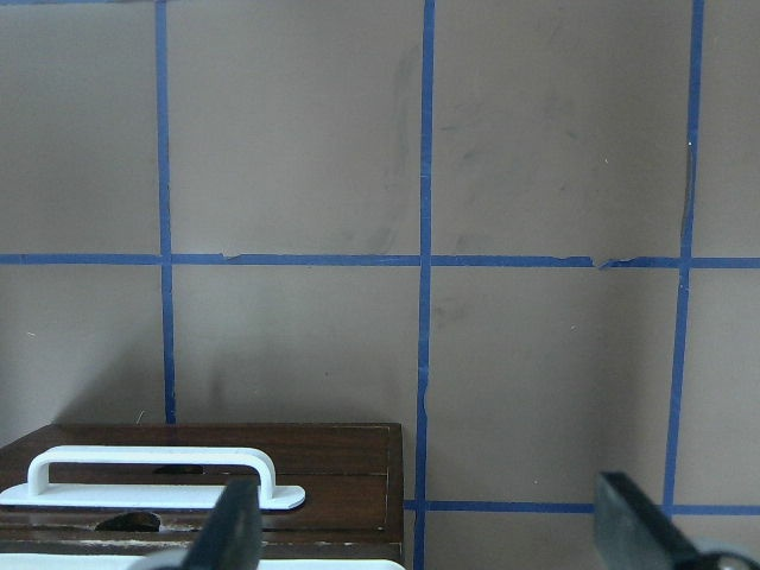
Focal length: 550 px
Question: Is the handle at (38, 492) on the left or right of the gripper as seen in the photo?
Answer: Going by the photo, left.

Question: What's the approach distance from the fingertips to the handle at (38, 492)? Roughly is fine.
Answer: 21 cm or so.

